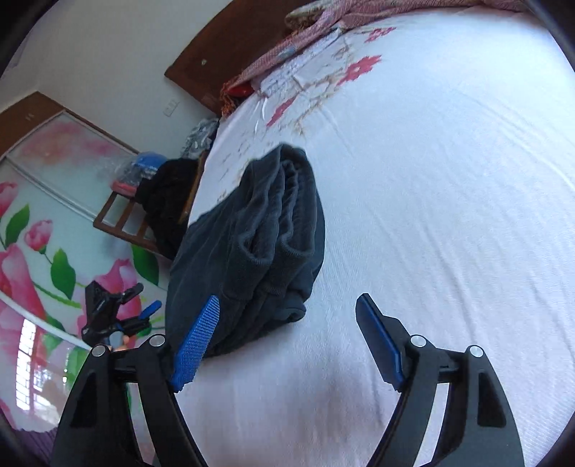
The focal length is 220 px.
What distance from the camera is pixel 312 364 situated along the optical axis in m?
0.153

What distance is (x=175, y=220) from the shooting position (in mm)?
920

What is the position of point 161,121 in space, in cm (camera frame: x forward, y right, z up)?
(150.7, -110.3, 104.1)

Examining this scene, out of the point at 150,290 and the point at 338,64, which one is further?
the point at 150,290

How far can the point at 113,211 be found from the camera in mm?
1003

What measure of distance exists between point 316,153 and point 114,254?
1.413 meters

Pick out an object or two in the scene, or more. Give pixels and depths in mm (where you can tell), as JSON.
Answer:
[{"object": "sheet", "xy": [431, 180], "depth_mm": 146}, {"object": "pants", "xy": [259, 237], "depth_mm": 140}, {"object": "flowered wardrobe door", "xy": [54, 216]}, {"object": "wooden chair", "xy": [142, 230], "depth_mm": 1034}]

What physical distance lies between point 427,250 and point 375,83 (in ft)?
0.921

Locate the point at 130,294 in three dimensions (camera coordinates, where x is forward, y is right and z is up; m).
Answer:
(0.298, -0.264, -0.090)

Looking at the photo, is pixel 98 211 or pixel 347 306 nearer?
pixel 347 306

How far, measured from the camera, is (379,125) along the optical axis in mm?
215

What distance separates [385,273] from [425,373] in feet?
0.329

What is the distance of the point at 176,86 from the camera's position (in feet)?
4.296

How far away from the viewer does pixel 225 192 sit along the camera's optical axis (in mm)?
475

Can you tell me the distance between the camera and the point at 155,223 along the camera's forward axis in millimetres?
947

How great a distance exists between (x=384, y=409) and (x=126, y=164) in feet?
4.571

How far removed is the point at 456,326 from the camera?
96mm

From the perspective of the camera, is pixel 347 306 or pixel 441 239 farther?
pixel 347 306
